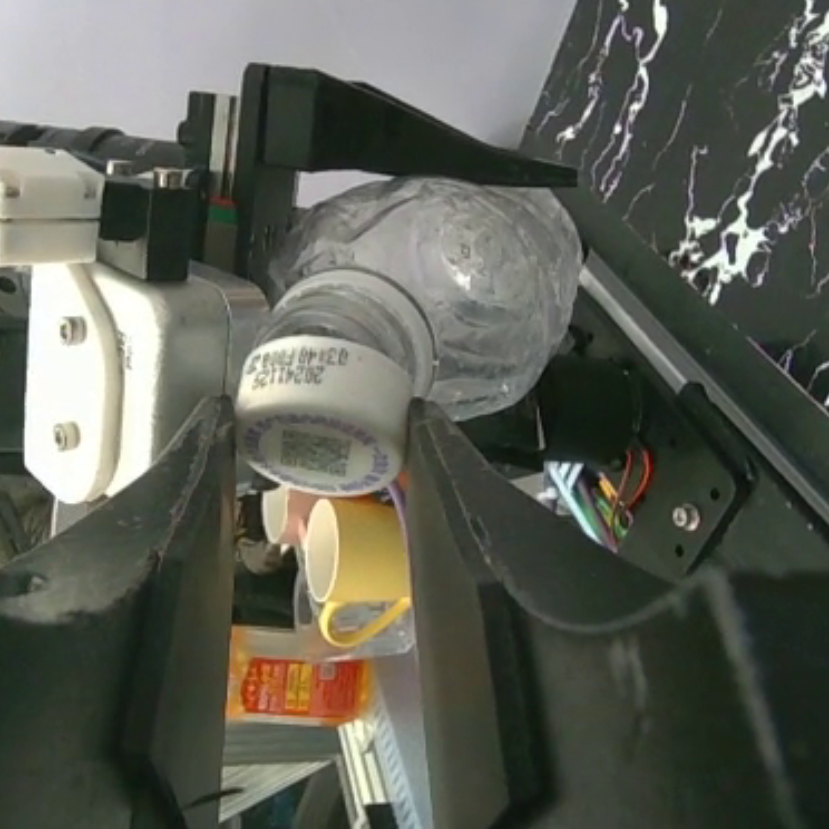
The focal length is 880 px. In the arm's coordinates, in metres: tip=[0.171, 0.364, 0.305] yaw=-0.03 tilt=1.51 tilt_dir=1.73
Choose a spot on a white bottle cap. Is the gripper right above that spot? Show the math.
White bottle cap: pixel (324, 404)
Spot straight below the gripper: (326, 417)
Gap right in the picture: about 0.012 m
Gap up in the picture: about -0.003 m
Picture right, in the arm's axes = (cos(yaw), sin(yaw)) = (cos(-0.03), sin(-0.03)) = (1.000, -0.030)
Picture up, in the arm's axes = (-sin(yaw), cos(yaw)) = (0.030, 1.000)
Move = gap right * picture right + gap up * picture up = 0.012 * (1.000, -0.030) + (-0.003) * (0.030, 1.000) = (0.012, -0.003) m
Goal = tip + move = (0.171, 0.364) + (0.012, -0.003) = (0.183, 0.361) m
Distance to move = sqrt(0.012^2 + (-0.003)^2) = 0.012 m
Lined up (within 0.02 m)? 0.012 < 0.02, so yes
